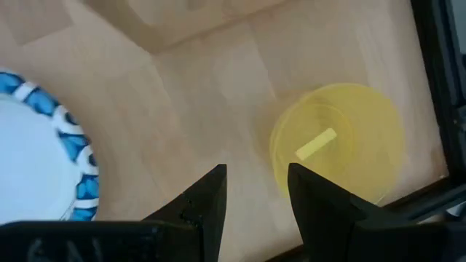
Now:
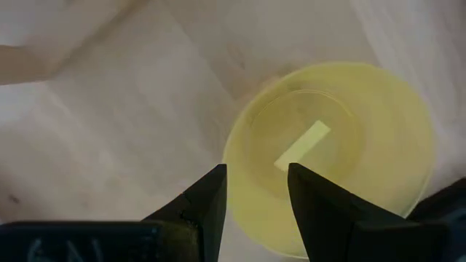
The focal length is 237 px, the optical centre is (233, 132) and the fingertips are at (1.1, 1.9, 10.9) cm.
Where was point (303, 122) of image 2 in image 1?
[320, 126]
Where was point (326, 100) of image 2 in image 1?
[337, 113]
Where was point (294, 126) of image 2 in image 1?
[314, 128]
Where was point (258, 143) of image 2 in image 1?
[287, 135]
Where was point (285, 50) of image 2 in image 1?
[317, 75]
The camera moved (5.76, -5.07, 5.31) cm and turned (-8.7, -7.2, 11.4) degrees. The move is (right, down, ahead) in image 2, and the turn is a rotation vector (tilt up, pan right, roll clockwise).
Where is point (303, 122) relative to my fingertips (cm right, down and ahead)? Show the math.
Same point in image 1: (320, 126)
Lens distortion: small
With the camera's turn undone = (320, 126) rotated by (8.7, 7.2, -11.4) degrees = (351, 67)
Disparity in y = 67 - 122 = -55 px
Pixels from centre = 67 - 132 = -65 px
Depth = (focal length * move down - pixels from centre * move ahead) / disparity = (237 * (-5.07) - (-65) * 5.31) / (-55) = (-1201.59 - (-345.15)) / (-55) = -856.44 / (-55) = 15.6 cm
Right of the camera = (x - centre x) * depth / focal length = (303 - 233) * 15.6 / 237 = 4.6 cm
Down from the camera = (y - centre y) * depth / focal length = (122 - 132) * 15.6 / 237 = -0.7 cm
Offset = (right, down, depth) - fingertips = (4.6, -0.7, 15.6) - (1.1, 1.9, 10.9) = (3.5, -2.6, 4.7) cm
Between the fingers? no
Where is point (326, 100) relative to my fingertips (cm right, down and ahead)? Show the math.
Same point in image 1: (337, 113)
Lens distortion: small
With the camera's turn undone = (337, 113) rotated by (8.7, 7.2, -11.4) degrees = (368, 48)
Disparity in y = 48 - 100 = -52 px
Pixels from centre = 48 - 132 = -84 px
Depth = (focal length * move down - pixels from centre * move ahead) / disparity = (237 * (-5.07) - (-84) * 5.31) / (-52) = (-1201.59 - (-446.04)) / (-52) = -755.55 / (-52) = 14.5 cm
Right of the camera = (x - centre x) * depth / focal length = (326 - 233) * 14.5 / 237 = 5.7 cm
Down from the camera = (y - centre y) * depth / focal length = (100 - 132) * 14.5 / 237 = -2.0 cm
Offset = (right, down, depth) - fingertips = (5.7, -2.0, 14.5) - (1.1, 1.9, 10.9) = (4.6, -3.9, 3.6) cm
Between the fingers? no
